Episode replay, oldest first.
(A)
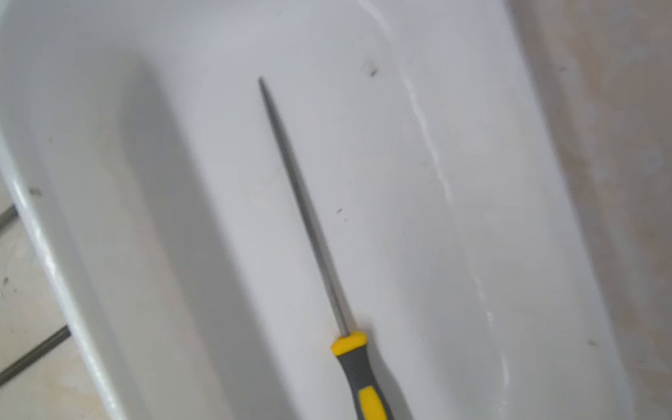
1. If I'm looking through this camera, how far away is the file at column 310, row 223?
Approx. 0.197 m
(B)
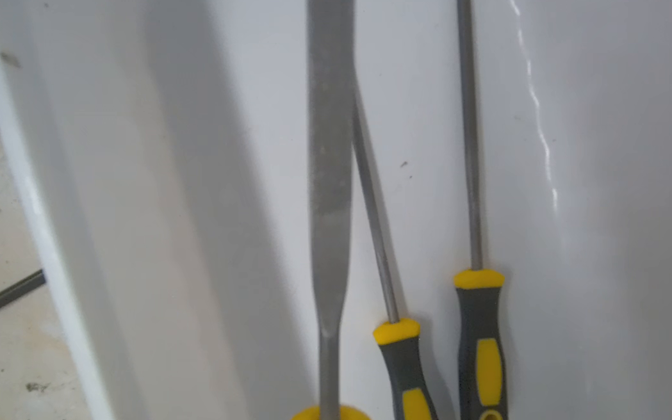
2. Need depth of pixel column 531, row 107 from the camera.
Approx. 0.160 m
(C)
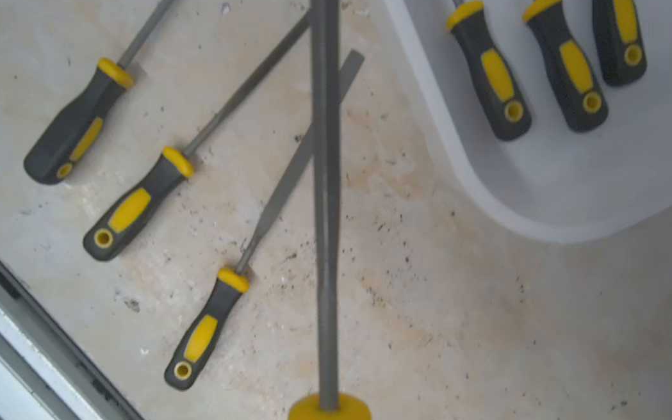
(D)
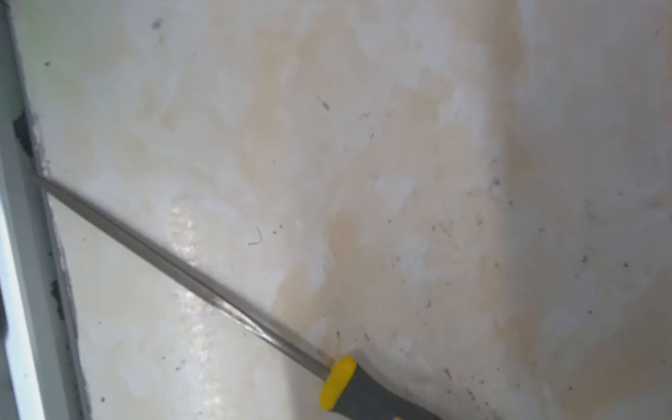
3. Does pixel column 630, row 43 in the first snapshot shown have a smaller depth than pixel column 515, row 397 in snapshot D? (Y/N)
N
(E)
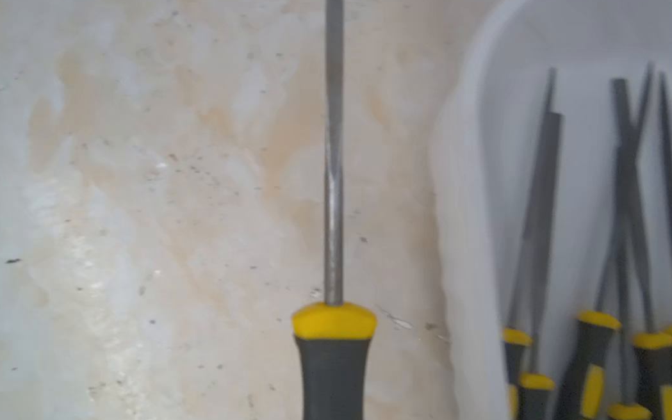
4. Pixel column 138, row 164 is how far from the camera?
Approx. 0.187 m
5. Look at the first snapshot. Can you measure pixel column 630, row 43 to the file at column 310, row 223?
Approx. 0.173 m
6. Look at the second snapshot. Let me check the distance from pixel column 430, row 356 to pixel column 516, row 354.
Approx. 0.032 m
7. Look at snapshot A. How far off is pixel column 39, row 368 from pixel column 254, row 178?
Approx. 0.126 m
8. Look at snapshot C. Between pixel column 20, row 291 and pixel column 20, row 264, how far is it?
Approx. 0.013 m
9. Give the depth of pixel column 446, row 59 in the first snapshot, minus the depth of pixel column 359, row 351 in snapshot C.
-0.031 m
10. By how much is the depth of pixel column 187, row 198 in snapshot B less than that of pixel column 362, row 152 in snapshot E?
0.045 m
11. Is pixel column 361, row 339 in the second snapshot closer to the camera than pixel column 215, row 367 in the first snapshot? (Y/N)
Y
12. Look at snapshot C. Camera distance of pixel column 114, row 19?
Approx. 0.203 m
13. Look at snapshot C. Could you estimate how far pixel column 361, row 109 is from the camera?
Approx. 0.212 m
